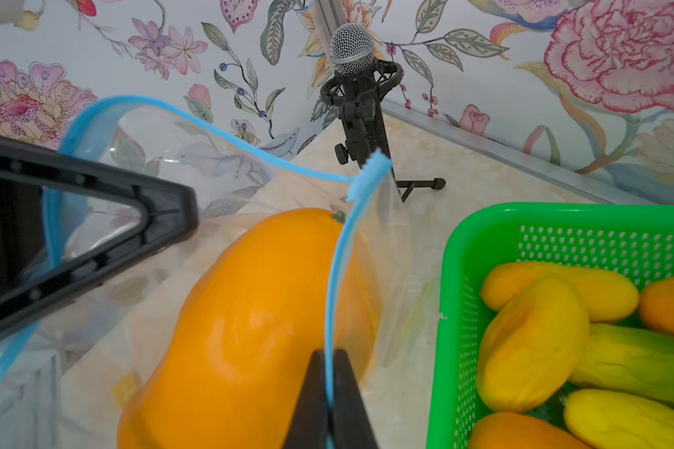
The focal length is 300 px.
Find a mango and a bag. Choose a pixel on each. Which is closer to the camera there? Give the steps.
Mango: pixel (532, 344), depth ≈ 23.1 cm
Bag: pixel (64, 372), depth ≈ 50.1 cm
Depths: 23.1 < 50.1
Answer: mango
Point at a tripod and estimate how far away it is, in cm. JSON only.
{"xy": [360, 114], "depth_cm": 28.7}
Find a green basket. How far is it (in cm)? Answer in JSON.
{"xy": [651, 244], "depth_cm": 24.8}
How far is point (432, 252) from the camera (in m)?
0.393
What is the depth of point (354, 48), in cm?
31.5
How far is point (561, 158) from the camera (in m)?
0.404
